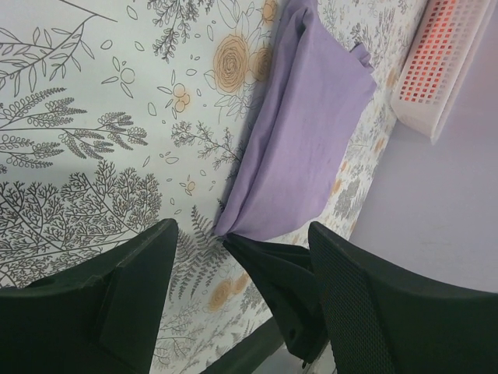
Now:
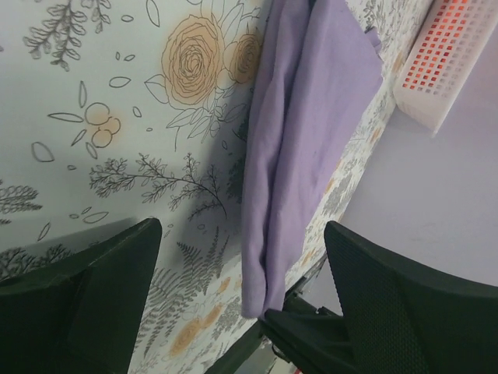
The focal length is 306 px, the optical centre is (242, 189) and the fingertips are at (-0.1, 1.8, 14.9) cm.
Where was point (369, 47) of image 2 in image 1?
[354, 61]
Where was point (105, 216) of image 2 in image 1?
[177, 161]
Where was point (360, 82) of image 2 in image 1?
[351, 87]
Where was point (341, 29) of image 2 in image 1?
[327, 51]
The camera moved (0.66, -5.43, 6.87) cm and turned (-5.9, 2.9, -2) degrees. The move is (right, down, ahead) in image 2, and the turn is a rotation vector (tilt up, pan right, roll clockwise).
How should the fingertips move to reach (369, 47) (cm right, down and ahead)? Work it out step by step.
Match in image 1: (354, 61)
Lens distortion: small
With the camera's turn undone = (354, 61) rotated by (5.9, -2.9, 2) degrees = (347, 29)
Parallax in x = 347 − 369 = -22 px
Pixels from centre = 347 − 242 = 105 px
Depth = (focal length × move right − pixels from centre × move ahead) ÷ parallax = (306 × 0.66 − 105 × 6.87) ÷ (-22) = (201.96 − 721.35) ÷ (-22) = -519.39 ÷ (-22) = 23.6 cm
Right of the camera ≈ 9.9 cm
Down from the camera ≈ -11.1 cm
Offset = (right, down, depth) − fingertips = (9.9, -11.1, 23.6) − (-0.1, 1.8, 14.9) = (10.0, -12.9, 8.7) cm
Between the fingers? no
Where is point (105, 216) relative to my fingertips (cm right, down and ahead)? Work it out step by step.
Match in image 1: (177, 161)
Lens distortion: small
With the camera's turn undone = (177, 161) rotated by (5.9, -2.9, 2) degrees = (161, 126)
Parallax in y = 126 − 216 = -90 px
Pixels from centre = 126 − 189 = -63 px
Depth = (focal length × move down − pixels from centre × move ahead) ÷ parallax = (306 × (-5.43) − (-63) × 6.87) ÷ (-90) = (-1661.58 − (-432.81)) ÷ (-90) = -1228.77 ÷ (-90) = 13.7 cm
Right of the camera = (x − centre x) × depth ÷ focal length = (105 − 242) × 13.7 ÷ 306 = -6.1 cm
Down from the camera = (y − centre y) × depth ÷ focal length = (216 − 189) × 13.7 ÷ 306 = 1.2 cm
Offset = (right, down, depth) − fingertips = (-6.1, 1.2, 13.7) − (-0.1, 1.8, 14.9) = (-6.0, -0.6, -1.2) cm
Between the fingers? no
